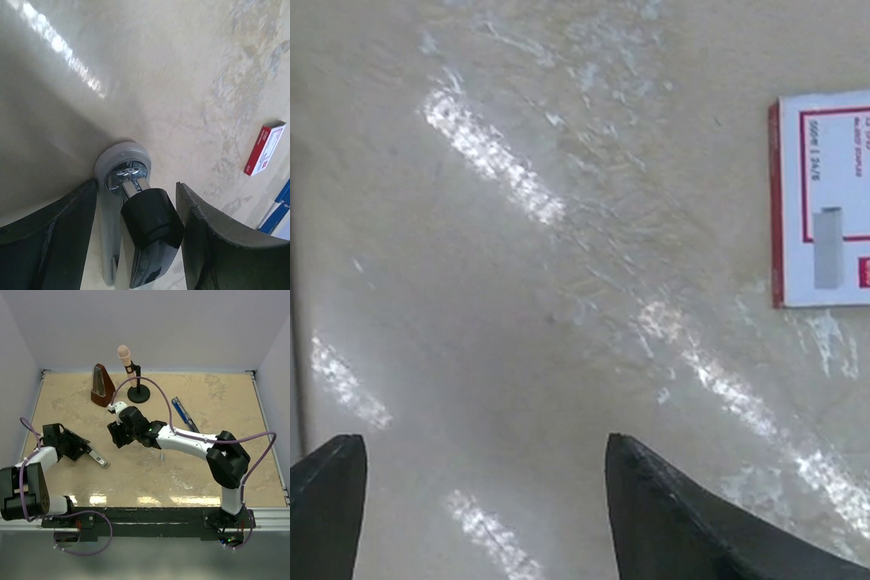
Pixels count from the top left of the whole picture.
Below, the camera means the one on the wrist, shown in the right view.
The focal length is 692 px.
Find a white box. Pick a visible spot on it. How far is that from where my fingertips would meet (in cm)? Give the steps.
Where the fingertips would meet: pixel (483, 451), depth ~ 14.9 cm
White box: pixel (841, 200), depth ~ 21.8 cm
Ahead = object depth - fingertip depth = 21.8 - 14.9 = 6.9 cm
Right of the fingertips ~ 11.3 cm
Down from the fingertips ~ -7.1 cm
Distance = sqrt(ahead**2 + right**2 + down**2) = sqrt(6.9**2 + 11.3**2 + (-7.1)**2) = 15.0 cm
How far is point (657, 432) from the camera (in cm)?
23.9
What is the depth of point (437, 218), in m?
0.249
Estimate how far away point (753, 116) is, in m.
0.232
